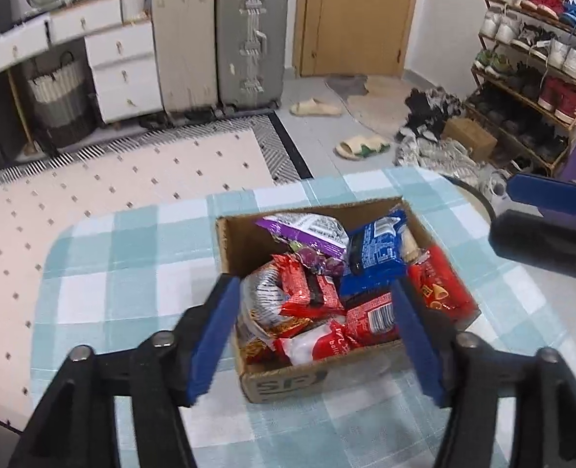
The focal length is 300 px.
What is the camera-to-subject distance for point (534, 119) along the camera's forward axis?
1.12m

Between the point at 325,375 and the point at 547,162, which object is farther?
the point at 547,162

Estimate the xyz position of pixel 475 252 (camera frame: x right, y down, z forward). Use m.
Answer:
(0.282, 0.035, 0.393)

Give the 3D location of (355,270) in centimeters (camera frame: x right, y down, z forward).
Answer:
(6.0, 3.3, 26.3)

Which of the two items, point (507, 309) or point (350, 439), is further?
point (507, 309)

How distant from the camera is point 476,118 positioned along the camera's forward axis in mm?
1391

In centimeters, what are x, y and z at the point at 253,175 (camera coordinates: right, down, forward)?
(-14.3, -23.4, 120.7)

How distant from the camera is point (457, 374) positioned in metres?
0.07

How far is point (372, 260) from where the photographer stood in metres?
0.26

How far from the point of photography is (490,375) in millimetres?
59

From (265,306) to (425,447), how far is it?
0.22 metres

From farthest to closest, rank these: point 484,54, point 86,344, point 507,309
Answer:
point 484,54 → point 507,309 → point 86,344

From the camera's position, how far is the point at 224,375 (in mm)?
284

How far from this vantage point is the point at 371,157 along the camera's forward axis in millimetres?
1332

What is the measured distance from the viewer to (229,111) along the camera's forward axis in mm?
1525

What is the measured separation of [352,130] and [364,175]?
3.623ft

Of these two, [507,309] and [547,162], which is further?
[547,162]

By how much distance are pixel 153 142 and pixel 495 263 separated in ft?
4.90

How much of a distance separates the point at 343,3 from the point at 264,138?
1.28 meters

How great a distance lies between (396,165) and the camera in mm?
1299

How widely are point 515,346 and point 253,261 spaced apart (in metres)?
0.35

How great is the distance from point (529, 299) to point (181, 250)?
0.50 metres

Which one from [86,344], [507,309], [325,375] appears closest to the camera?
[325,375]
